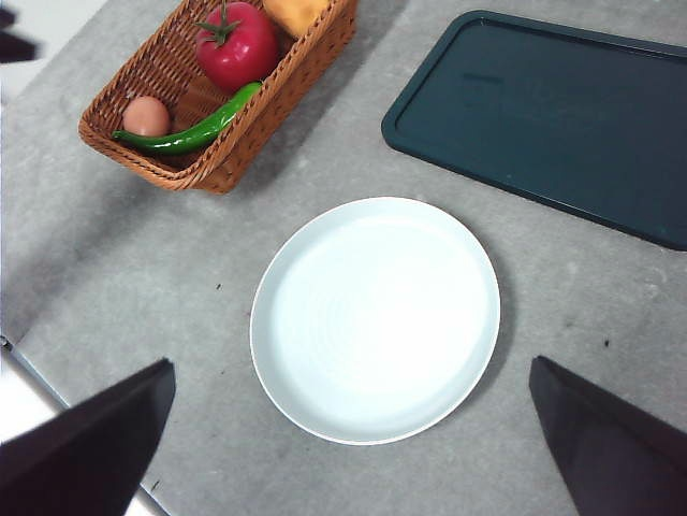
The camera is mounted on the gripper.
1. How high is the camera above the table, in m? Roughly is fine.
0.33m
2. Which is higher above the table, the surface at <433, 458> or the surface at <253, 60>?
the surface at <253, 60>
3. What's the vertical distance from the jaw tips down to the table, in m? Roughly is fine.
0.22m
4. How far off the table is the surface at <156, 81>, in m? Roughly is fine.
0.04m
